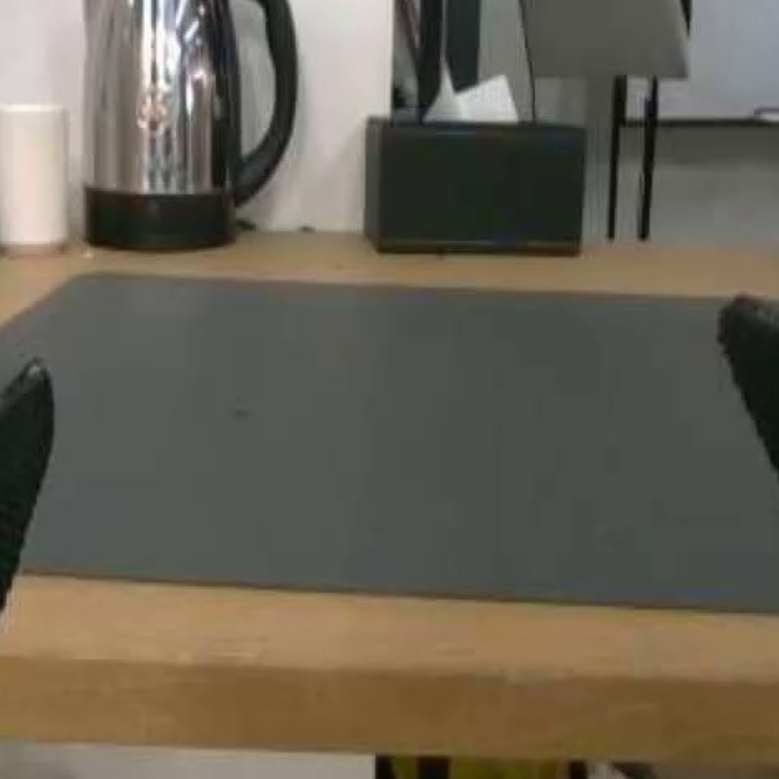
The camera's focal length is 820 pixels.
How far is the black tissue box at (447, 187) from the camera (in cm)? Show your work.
Real span ≈ 20.7 cm
Edges: (366, 185), (584, 193)
Span in pixels = √((584 − 366)² + (193 − 185)²) = 218 px
Distance = focal length × real span ÷ span in pixels = 820 × 20.7 ÷ 218 = 77.9 cm
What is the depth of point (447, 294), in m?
0.621
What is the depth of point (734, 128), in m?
2.809
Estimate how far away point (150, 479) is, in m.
0.313
